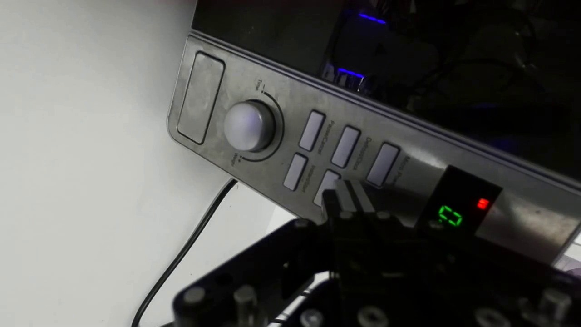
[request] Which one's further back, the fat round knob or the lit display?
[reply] The fat round knob
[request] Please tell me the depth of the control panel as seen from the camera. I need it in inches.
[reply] 6 in
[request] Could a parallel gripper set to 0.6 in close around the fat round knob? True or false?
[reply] False
